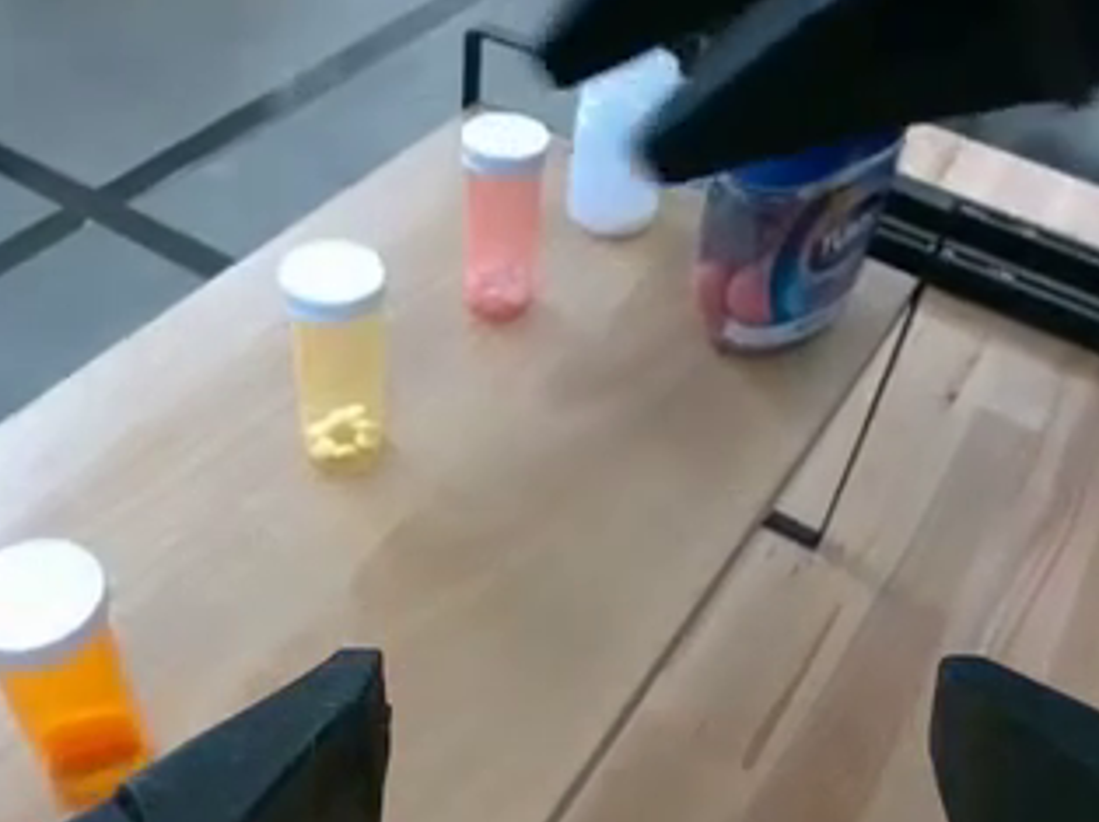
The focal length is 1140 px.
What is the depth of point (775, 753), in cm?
44.7
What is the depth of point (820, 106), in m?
0.198
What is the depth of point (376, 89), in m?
2.453
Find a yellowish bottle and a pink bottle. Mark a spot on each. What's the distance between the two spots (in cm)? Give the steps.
Yellowish bottle: at (330, 271), depth ~ 28.9 cm
Pink bottle: at (509, 141), depth ~ 34.3 cm
Offset in the image plane ~ 6.6 cm
Depth offset = 34.3 - 28.9 = 5.4 cm
Total distance = sqrt(offset in the image plane**2 + depth offset**2) = sqrt(6.6**2 + 5.4**2) = 8.5 cm
